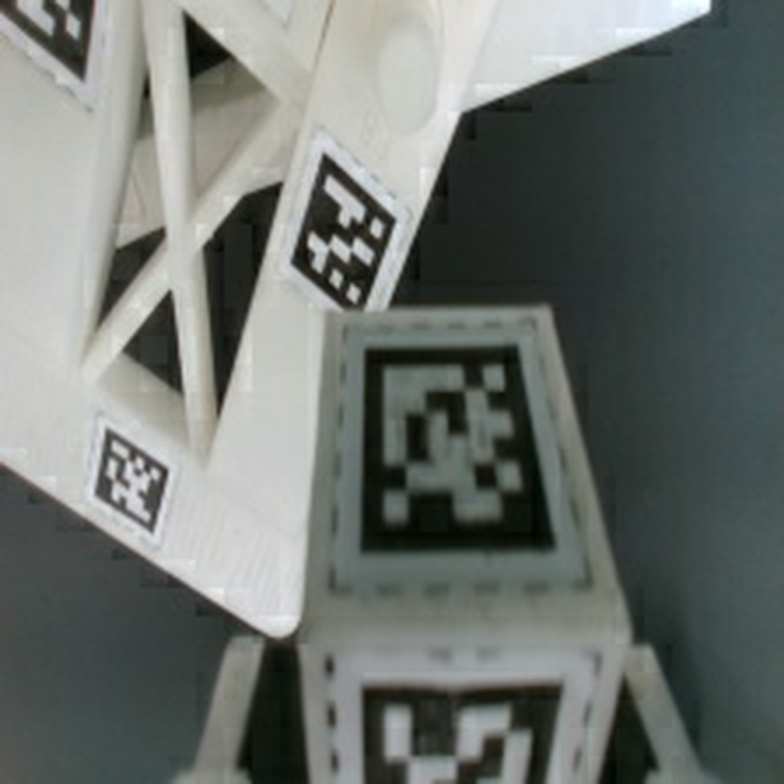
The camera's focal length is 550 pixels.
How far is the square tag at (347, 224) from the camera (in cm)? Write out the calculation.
Real size ≈ 2.6 cm
Edges: (296, 213), (399, 235)
Size in pixels = √((399 − 296)² + (235 − 213)²) = 105 px
Distance from the camera = focal length × real size ÷ size in pixels = 550 × 2.6 ÷ 105 = 13.6 cm
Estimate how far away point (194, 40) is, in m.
0.219
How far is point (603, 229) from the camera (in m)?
0.243
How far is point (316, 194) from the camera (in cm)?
13.6
